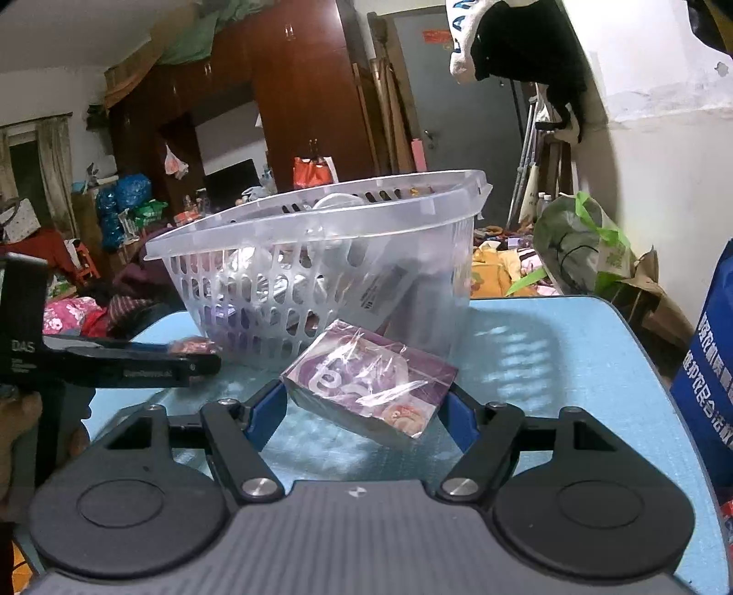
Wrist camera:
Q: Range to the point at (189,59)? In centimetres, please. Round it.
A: Roughly 204 cm from the viewpoint.
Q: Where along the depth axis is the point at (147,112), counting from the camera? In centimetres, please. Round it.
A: I'd say 238 cm.
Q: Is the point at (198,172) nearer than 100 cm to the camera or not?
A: no
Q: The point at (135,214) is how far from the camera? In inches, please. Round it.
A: About 100 in from the camera.
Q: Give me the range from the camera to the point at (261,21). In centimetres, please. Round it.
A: That's 183 cm.
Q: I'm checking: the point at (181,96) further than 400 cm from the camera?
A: no
